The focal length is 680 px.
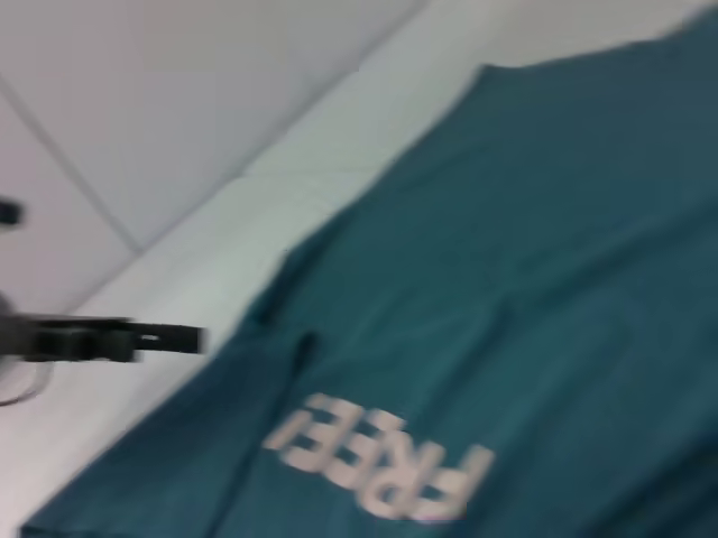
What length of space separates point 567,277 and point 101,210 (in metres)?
0.681

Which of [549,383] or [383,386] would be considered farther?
[383,386]

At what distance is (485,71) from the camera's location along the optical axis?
31.96 inches

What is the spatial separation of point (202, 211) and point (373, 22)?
434 mm

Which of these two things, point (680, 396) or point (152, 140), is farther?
point (152, 140)

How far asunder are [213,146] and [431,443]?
28.24 inches

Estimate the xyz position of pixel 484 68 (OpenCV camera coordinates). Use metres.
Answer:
(0.142, -0.244, 0.818)

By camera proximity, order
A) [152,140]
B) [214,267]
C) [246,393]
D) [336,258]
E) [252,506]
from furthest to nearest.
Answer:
1. [152,140]
2. [214,267]
3. [336,258]
4. [246,393]
5. [252,506]

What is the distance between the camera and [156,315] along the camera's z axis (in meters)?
0.757

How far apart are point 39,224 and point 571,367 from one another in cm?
72.9

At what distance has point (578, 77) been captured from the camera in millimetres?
662

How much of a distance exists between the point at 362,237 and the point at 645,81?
10.96 inches

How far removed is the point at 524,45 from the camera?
31.99 inches

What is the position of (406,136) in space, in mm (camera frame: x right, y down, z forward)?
(48, -157, 782)

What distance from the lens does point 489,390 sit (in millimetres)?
393

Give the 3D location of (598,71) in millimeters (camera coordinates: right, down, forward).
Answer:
(221, -192, 651)

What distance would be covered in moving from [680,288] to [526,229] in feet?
0.468

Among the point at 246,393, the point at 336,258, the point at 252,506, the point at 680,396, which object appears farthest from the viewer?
the point at 336,258

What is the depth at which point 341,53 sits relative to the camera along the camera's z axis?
3.608 ft

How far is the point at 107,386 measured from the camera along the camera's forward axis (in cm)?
68.1

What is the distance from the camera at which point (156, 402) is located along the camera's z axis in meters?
0.599

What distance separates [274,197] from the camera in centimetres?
86.1

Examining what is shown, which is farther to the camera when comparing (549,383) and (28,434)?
(28,434)
